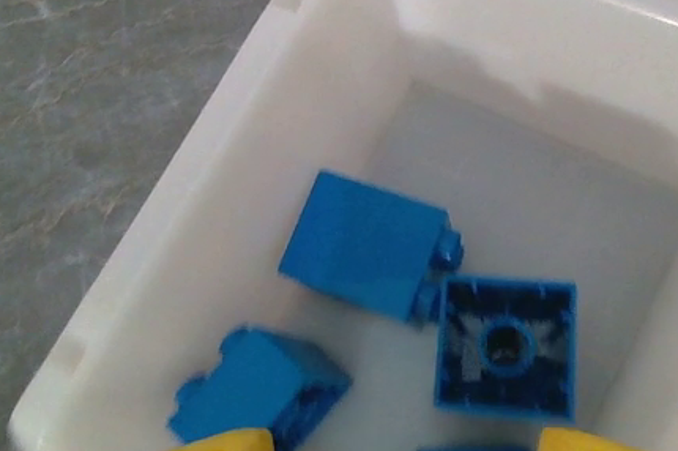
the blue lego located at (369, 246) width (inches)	1.7
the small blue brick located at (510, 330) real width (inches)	1.2
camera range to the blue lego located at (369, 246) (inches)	6.5
